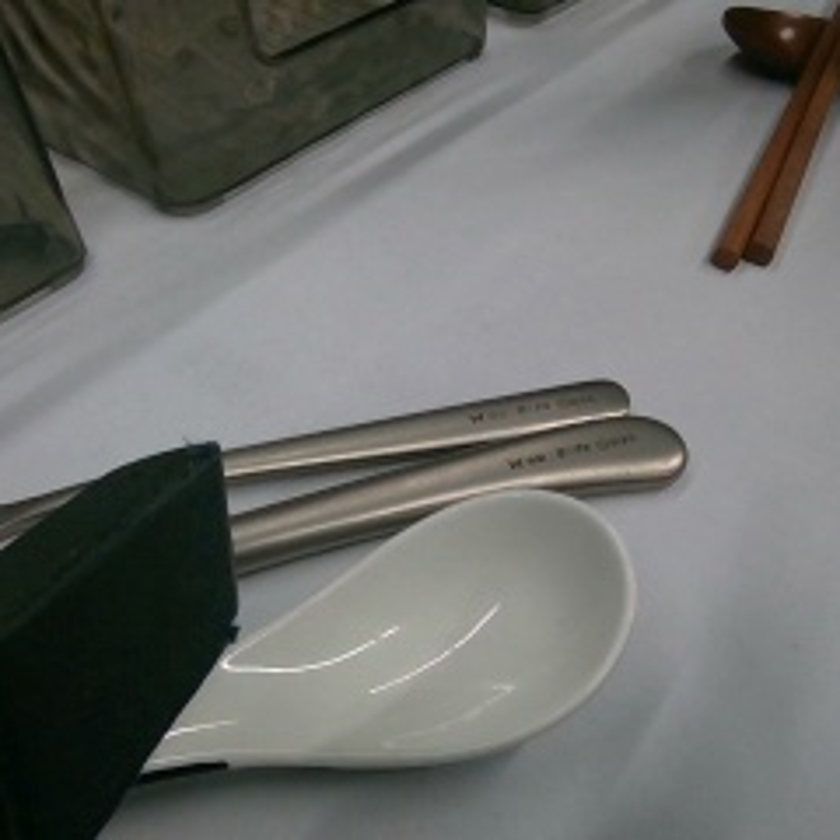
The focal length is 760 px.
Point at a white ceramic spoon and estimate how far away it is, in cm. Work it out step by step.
Location: (456, 642)
Opposite edges: (249, 765), (618, 543)
Size in pixels = sqrt((618 - 249)^2 + (765 - 543)^2) = 431 px
Real size ≈ 6.6 cm
Distance = focal length * real size / size in pixels = 760 * 6.6 / 431 = 11.6 cm
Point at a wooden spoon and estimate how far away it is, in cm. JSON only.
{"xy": [775, 36], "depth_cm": 29.1}
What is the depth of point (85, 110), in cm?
20.0
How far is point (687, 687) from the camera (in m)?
0.137
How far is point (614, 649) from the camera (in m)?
0.118
